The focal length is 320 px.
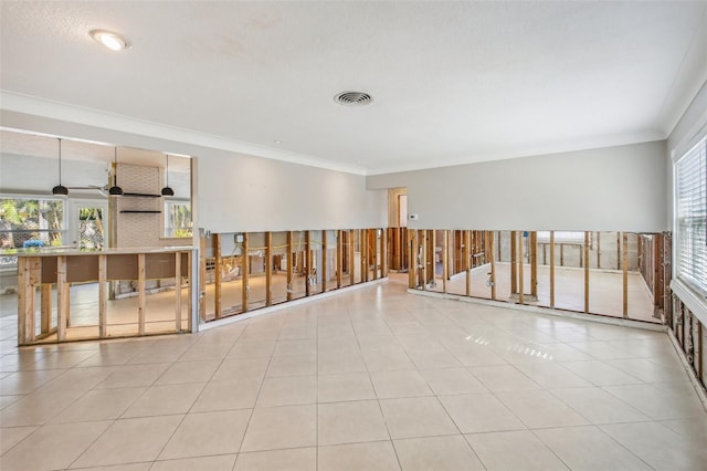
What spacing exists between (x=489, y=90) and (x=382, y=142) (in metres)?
2.14

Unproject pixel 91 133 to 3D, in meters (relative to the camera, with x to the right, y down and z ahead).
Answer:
(-3.03, -1.18, 3.72)

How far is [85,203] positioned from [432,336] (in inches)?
355

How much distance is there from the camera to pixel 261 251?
18.2 ft

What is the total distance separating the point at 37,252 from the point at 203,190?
6.87 ft

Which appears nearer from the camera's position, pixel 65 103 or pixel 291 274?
pixel 65 103

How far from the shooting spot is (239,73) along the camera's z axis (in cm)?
270

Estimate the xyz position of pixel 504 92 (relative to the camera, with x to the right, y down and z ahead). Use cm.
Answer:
(145, -137, 309)

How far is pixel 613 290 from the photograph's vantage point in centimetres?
686

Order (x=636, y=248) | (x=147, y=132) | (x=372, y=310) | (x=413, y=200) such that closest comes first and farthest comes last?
1. (x=147, y=132)
2. (x=372, y=310)
3. (x=413, y=200)
4. (x=636, y=248)

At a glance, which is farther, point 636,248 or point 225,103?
point 636,248

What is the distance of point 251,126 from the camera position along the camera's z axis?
420cm

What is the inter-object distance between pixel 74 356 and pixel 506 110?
222 inches

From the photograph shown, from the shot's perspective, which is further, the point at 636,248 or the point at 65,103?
the point at 636,248

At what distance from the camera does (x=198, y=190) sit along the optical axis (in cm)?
461

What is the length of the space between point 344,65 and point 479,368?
3.10m

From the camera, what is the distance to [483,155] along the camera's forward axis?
5.85 m

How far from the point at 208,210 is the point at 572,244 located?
1056 centimetres

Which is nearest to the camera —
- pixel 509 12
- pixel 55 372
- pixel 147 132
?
pixel 509 12

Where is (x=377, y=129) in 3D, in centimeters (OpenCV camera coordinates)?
(32, -143, 435)

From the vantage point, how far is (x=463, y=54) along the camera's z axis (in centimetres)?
239

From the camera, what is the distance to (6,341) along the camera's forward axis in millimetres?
4168

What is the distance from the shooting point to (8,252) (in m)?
7.14
